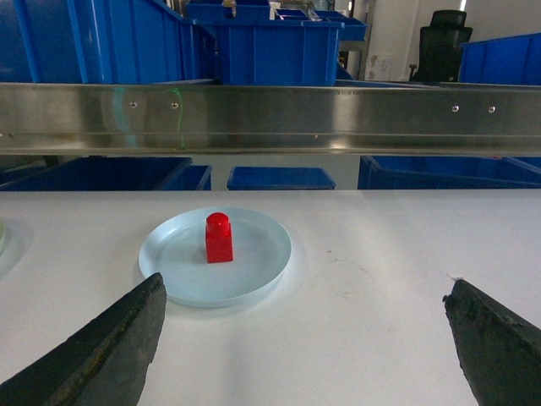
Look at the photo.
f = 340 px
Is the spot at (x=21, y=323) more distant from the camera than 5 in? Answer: yep
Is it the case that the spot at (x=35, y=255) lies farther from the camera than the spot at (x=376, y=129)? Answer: nope
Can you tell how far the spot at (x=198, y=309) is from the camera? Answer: 13.8 in
